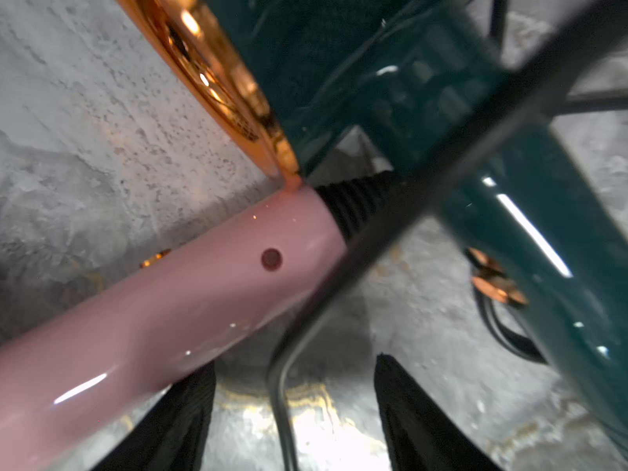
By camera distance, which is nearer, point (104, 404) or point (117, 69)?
point (104, 404)

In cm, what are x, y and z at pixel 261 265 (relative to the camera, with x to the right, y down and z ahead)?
(-1.5, 0.8, 7.1)

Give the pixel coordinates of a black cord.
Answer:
(458,159)

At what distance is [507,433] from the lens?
0.12m

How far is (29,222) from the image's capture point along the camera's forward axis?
0.09m

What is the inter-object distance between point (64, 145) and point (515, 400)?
201 millimetres

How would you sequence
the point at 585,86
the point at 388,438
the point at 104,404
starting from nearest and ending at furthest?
the point at 104,404 → the point at 388,438 → the point at 585,86

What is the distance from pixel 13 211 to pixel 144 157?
0.05 metres

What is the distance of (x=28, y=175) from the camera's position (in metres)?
0.09

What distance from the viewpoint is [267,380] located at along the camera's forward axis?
10.4 centimetres

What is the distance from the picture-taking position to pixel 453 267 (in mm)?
110

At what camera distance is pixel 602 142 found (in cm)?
11.5

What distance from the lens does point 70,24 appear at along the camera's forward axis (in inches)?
3.62

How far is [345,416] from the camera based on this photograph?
108mm

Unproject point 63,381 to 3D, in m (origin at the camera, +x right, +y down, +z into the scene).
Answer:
(-0.063, 0.034, 0.063)

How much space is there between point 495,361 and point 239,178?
0.403 feet

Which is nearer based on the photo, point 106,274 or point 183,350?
point 183,350
